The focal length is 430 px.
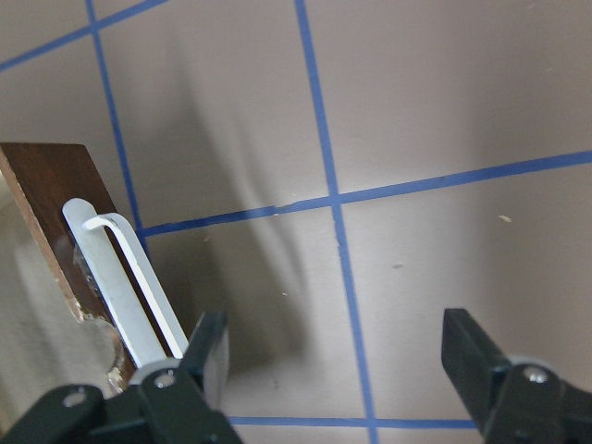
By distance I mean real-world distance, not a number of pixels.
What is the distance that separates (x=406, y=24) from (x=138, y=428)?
1.108 ft

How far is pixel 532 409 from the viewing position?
0.286 feet

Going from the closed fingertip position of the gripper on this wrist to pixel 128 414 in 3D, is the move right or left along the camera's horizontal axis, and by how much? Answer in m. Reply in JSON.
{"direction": "left", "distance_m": 0.051}

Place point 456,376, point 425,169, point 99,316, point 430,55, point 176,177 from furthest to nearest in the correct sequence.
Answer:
1. point 176,177
2. point 425,169
3. point 430,55
4. point 99,316
5. point 456,376

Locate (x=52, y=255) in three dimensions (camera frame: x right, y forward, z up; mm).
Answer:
(-166, 286, -23)

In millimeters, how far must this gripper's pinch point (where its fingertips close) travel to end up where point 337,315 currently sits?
275

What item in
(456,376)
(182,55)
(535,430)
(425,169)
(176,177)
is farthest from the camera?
(176,177)

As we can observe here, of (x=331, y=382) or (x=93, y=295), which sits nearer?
(x=93, y=295)

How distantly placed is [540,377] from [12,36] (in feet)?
2.183

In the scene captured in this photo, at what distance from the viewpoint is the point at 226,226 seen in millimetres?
461

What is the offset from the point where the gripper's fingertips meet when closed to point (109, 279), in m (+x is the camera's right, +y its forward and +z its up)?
(-0.147, 0.143, -0.003)

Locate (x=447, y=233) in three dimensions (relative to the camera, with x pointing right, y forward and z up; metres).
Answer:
(0.121, 0.363, -0.011)

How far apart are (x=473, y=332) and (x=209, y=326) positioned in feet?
0.267

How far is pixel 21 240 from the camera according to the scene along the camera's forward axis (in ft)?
1.244

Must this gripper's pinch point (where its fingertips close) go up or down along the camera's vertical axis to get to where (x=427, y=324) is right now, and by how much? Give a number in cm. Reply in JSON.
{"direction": "down", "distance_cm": 5.5}

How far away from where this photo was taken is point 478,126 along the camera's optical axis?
33.4 cm

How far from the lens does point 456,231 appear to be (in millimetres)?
360

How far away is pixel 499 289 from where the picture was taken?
0.356 metres

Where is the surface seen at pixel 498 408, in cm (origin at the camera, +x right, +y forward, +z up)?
(4.0, 8.9, -3.9)

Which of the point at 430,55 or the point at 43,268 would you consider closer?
the point at 430,55

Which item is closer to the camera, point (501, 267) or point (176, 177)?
point (501, 267)

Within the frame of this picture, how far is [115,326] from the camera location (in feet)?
0.982

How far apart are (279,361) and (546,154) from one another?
325 mm

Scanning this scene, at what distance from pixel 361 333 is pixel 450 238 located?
0.129 meters

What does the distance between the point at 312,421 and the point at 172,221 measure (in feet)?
0.886

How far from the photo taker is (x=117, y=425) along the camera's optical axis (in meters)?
0.096

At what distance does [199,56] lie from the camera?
429 millimetres
